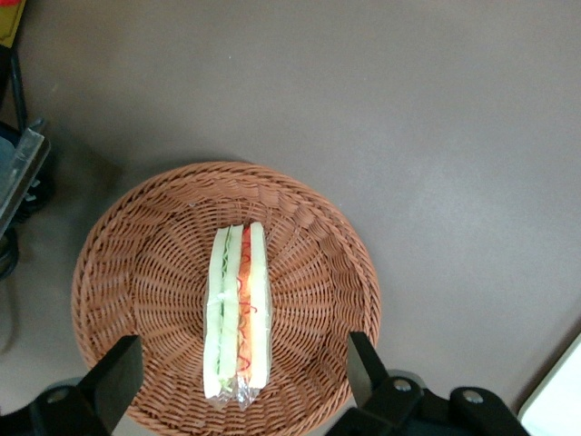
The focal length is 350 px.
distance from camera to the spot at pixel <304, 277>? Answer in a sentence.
The spot at pixel <304, 277> appears at a camera distance of 36.3cm.
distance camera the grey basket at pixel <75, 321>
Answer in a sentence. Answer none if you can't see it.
none
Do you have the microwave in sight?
Nope.
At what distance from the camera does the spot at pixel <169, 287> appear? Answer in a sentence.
The camera depth at the spot at pixel <169, 287> is 36.6cm.
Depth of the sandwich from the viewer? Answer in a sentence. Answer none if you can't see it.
The sandwich is at a depth of 29.1cm.
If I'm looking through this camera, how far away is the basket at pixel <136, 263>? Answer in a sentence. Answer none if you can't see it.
The range from the camera to the basket at pixel <136, 263> is 36.4cm.
